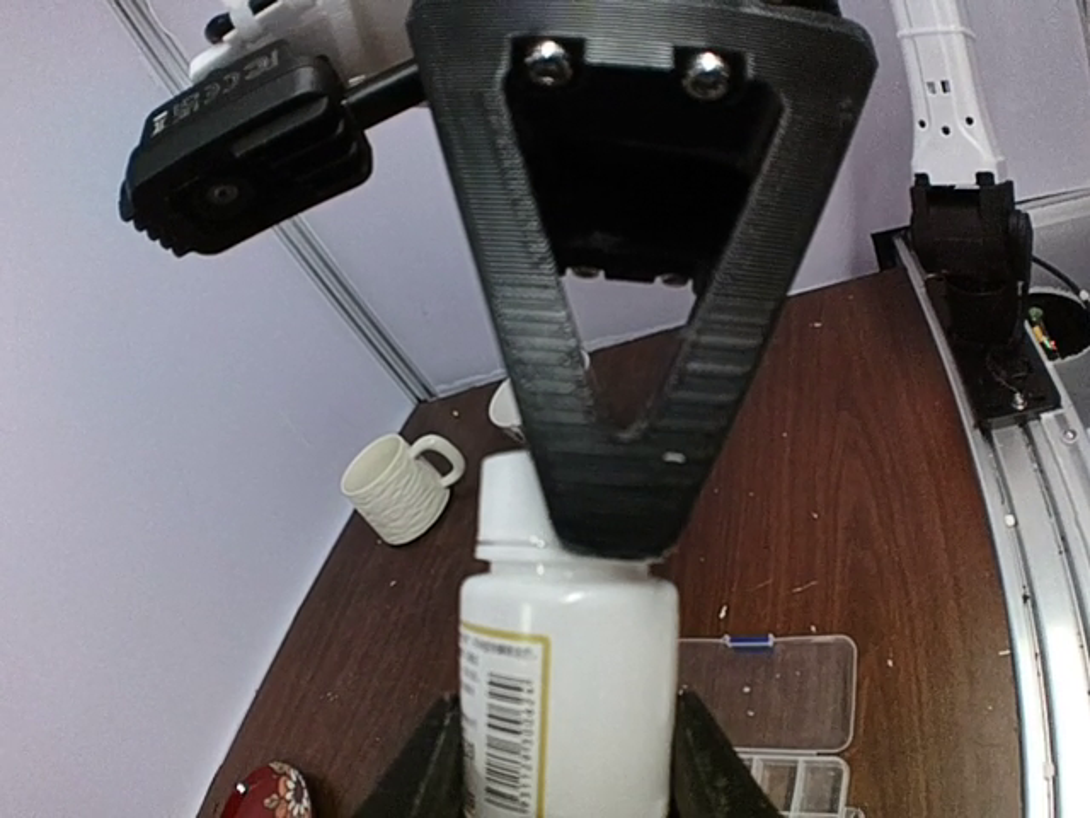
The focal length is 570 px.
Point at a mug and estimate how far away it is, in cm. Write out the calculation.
Location: (395, 489)
Opposite edges: (366, 519), (445, 440)
Apparent size = sqrt((445 - 366)^2 + (519 - 440)^2) = 112 px
Actual size ≈ 12.1 cm
Depth = focal length * actual size / apparent size = 570 * 12.1 / 112 = 61.6 cm
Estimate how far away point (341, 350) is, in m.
0.815
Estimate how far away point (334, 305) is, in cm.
81.7
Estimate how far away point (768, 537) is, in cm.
38.2
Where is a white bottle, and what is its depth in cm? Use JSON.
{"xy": [569, 638], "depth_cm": 6.9}
